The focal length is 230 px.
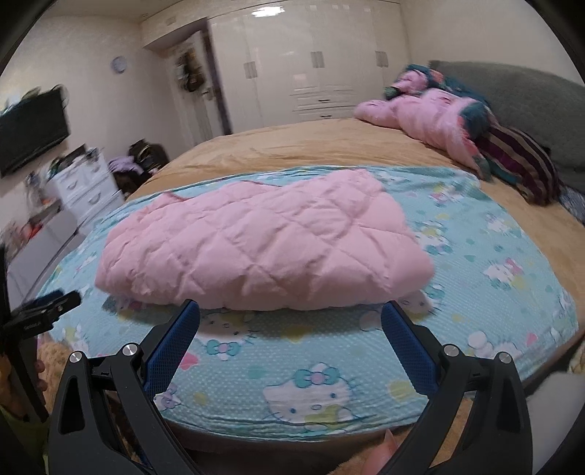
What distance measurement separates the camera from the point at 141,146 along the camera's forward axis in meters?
1.892

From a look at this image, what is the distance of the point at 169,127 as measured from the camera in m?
2.648

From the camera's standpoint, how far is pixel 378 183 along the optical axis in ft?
1.223

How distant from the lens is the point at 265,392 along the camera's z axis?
0.691 ft

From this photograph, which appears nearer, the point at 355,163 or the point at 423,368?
the point at 423,368

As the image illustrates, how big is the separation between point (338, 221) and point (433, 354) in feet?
0.780

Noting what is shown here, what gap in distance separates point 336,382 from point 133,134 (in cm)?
290.3

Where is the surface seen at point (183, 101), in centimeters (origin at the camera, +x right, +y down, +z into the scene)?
(-166.6, -217.0, 268.5)

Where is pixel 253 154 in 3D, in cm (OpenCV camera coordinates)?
(-17.9, -40.9, 99.9)

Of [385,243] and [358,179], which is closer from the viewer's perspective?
[385,243]

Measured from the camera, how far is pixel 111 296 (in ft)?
1.161

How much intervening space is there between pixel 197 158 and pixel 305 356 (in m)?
1.304

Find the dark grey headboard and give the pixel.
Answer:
(530, 109)

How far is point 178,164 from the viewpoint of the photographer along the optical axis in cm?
116.3

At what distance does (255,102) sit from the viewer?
2333 millimetres

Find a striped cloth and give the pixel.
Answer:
(519, 160)

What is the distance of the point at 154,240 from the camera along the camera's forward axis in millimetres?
310

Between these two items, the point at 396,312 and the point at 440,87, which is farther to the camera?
the point at 440,87

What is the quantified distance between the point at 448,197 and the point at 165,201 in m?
0.713
